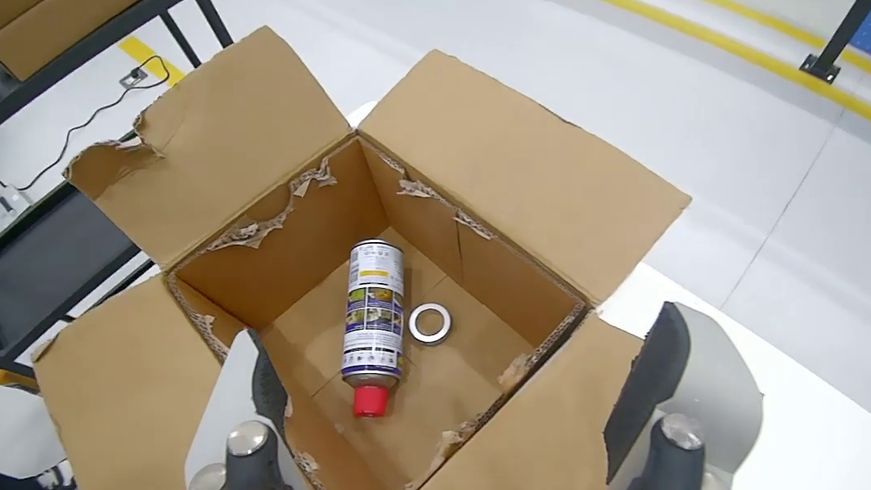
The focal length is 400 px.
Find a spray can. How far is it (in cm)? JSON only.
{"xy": [373, 308], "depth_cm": 42.0}
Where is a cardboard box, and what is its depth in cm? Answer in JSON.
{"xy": [491, 259], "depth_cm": 38.4}
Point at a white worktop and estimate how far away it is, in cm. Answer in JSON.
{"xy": [816, 479], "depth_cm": 37.2}
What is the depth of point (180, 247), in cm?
35.0
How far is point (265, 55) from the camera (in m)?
0.364
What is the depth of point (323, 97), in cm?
39.1
